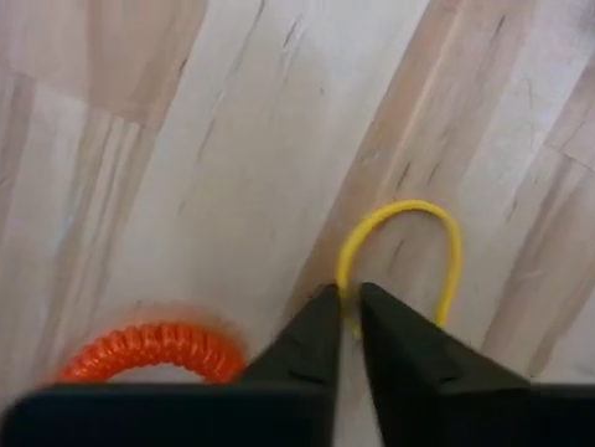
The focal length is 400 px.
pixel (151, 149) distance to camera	90 millimeters
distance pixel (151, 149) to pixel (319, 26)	46 millimeters
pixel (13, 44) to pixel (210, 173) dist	45 millimeters
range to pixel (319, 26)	89 millimeters
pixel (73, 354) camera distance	100 millimeters
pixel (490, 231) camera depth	111 millimeters
